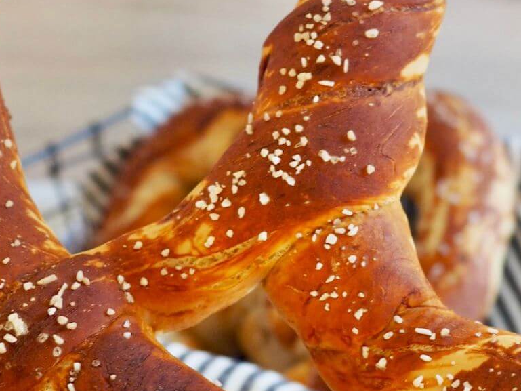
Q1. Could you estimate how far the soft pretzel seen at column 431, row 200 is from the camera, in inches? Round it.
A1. About 23 in

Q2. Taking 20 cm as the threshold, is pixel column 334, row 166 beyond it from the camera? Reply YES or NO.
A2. YES

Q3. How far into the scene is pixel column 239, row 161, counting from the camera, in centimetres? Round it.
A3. About 37 cm

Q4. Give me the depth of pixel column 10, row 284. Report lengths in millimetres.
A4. About 366 mm

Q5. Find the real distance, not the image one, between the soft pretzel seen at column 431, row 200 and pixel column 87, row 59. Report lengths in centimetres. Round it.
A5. About 20 cm

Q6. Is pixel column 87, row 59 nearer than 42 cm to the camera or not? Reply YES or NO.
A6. NO

